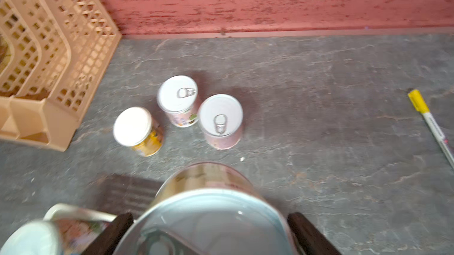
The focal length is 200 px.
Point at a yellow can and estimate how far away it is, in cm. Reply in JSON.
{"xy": [137, 131], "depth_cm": 33.7}
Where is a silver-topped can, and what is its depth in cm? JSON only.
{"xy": [178, 97], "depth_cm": 36.9}
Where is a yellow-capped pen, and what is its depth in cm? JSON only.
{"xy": [414, 95], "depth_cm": 34.8}
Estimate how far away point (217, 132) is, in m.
0.326
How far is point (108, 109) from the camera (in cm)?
46.1
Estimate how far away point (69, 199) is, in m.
0.380
